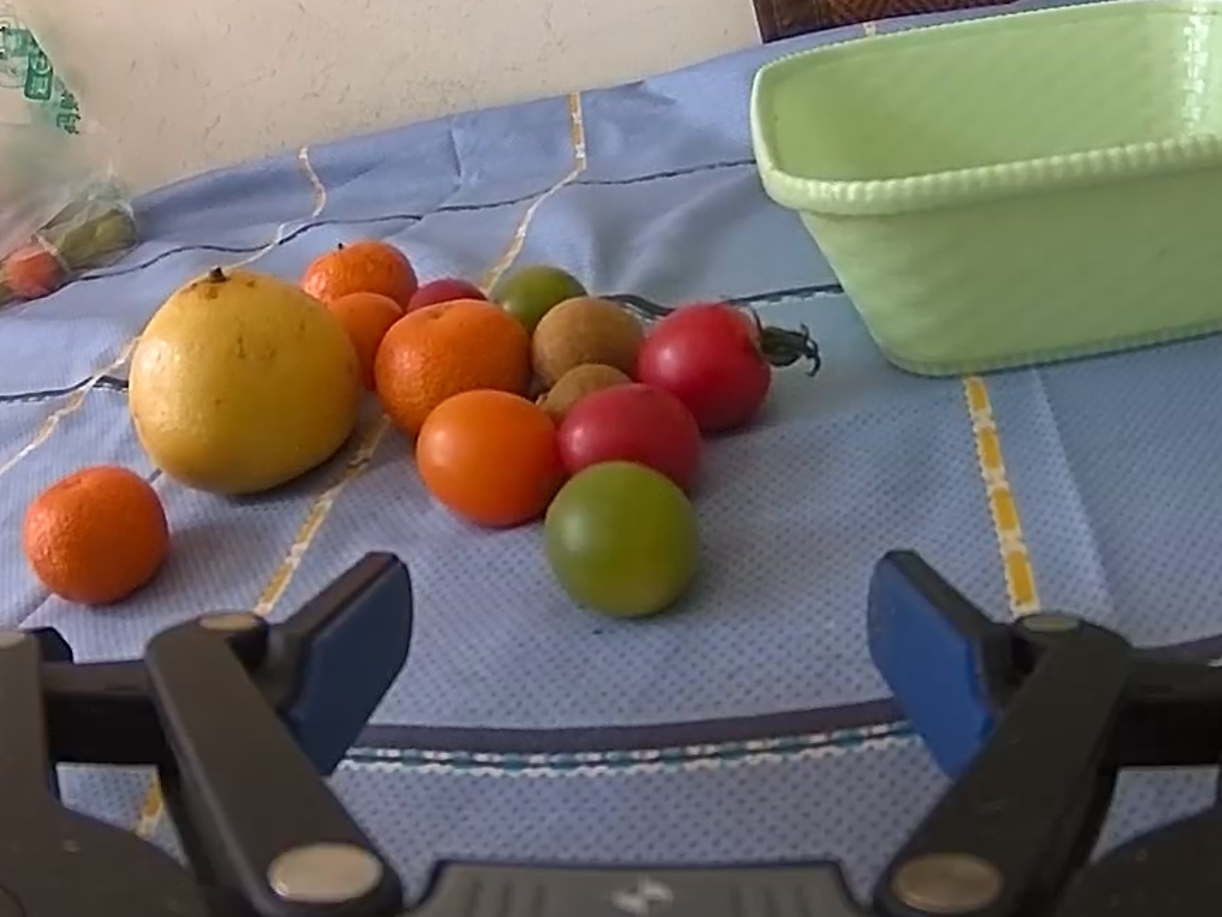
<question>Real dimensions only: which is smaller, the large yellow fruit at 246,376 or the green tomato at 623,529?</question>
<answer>the green tomato</answer>
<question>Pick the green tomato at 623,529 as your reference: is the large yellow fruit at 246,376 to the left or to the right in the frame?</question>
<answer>left</answer>
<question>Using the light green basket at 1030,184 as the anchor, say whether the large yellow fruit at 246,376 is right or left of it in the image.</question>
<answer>left</answer>
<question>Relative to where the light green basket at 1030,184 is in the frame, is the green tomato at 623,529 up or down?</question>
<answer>down</answer>
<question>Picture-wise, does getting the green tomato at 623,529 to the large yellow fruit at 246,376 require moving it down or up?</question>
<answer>up</answer>
